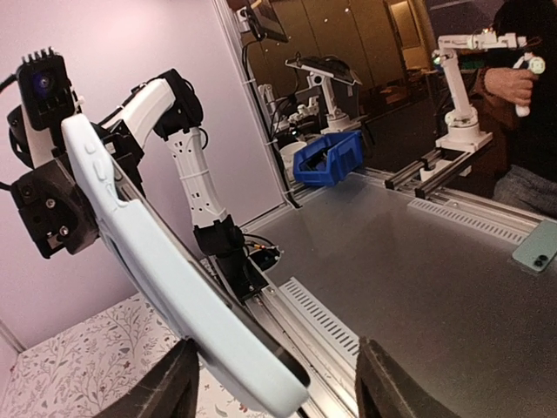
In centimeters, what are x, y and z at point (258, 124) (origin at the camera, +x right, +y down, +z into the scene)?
(-4.9, -22.4, 81.3)

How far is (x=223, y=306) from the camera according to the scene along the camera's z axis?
3.00 inches

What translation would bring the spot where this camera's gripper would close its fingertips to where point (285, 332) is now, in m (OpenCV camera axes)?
(0.017, 0.160, 0.370)

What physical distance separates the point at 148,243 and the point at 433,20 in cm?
389.3

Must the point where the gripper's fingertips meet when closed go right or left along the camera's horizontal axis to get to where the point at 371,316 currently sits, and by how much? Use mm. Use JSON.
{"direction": "right", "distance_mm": 151}

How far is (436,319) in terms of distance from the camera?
0.375m

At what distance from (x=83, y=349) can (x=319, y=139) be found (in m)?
0.985

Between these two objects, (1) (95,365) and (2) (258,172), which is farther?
(2) (258,172)

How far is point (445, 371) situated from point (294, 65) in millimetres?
687

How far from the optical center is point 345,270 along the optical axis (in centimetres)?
55.4

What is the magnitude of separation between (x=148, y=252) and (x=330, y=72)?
68.3cm

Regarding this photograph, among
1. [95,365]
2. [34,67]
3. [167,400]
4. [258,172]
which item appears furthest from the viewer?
[258,172]

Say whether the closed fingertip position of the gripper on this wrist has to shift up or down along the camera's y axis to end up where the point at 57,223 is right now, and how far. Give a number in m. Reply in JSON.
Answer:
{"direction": "up", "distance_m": 0.039}

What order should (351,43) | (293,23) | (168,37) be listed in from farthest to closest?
(351,43) → (293,23) → (168,37)

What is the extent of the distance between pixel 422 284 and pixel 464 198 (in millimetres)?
297

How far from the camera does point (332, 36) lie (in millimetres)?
3636

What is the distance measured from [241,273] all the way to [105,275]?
1.381ft

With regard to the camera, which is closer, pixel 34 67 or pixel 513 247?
pixel 34 67

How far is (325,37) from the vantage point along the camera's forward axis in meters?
3.608

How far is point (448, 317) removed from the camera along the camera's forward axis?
0.368 m

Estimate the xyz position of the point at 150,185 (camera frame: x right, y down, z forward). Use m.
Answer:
(-0.331, -0.050, 0.741)

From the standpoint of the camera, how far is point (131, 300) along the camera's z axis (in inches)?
27.62

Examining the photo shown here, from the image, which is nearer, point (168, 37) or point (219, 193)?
point (168, 37)

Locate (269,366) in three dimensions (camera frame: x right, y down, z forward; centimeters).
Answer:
(-0.2, 4.2, 7.0)

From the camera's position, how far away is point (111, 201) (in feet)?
0.282

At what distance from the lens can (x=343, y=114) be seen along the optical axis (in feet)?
4.437

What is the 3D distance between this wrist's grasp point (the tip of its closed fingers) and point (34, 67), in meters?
0.212
